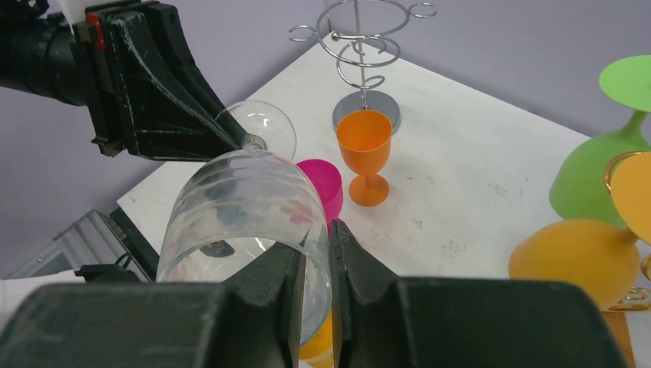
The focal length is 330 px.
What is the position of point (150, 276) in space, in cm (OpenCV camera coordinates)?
(-31.2, 16.9, 60.0)

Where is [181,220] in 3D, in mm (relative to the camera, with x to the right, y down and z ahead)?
(-56, 15, 131)

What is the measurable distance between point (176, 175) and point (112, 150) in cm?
51.5

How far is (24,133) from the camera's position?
1.772 feet

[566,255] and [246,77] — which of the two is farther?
[246,77]

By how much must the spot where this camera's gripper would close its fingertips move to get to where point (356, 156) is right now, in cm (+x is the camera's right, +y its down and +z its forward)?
(5.2, -5.8, 33.6)

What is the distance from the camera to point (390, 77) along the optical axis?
2.607ft

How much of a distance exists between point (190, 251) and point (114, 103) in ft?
0.560

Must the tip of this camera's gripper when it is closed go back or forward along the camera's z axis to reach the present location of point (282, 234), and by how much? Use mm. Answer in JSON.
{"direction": "back", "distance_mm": 35}

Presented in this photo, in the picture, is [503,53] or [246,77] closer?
[503,53]

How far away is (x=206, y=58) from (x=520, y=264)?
0.682 metres

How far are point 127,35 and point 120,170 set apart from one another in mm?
590

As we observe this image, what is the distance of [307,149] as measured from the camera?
710mm

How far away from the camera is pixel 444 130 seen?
2.242ft

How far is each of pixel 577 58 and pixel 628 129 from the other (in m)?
0.337

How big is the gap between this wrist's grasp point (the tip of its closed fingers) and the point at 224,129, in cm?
13.5

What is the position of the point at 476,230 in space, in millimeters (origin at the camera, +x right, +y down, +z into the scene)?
(257, 79, 557)

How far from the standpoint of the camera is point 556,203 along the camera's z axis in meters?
0.385

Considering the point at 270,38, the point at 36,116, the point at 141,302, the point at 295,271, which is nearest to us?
the point at 141,302

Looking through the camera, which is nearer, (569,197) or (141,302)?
(141,302)

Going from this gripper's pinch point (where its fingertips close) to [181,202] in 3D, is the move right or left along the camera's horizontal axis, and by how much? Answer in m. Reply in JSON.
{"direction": "left", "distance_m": 0.058}

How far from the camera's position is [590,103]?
1.941 ft

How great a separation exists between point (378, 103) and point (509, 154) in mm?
281

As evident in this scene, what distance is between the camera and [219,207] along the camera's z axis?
128 mm

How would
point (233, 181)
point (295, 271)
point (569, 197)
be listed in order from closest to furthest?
point (295, 271)
point (233, 181)
point (569, 197)

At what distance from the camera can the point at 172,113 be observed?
0.240 m

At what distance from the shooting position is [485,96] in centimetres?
71.9
